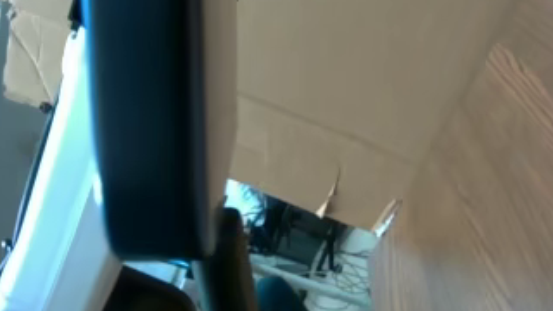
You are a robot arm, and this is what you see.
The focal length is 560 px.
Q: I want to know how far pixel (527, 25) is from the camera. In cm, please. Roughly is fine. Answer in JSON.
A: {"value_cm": 71}
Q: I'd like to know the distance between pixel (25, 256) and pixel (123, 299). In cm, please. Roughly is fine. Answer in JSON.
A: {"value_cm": 7}
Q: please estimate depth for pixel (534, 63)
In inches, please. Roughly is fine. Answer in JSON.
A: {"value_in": 26}
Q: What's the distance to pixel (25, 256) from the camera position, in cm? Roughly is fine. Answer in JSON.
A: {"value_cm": 27}
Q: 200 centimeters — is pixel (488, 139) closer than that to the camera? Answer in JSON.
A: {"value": true}
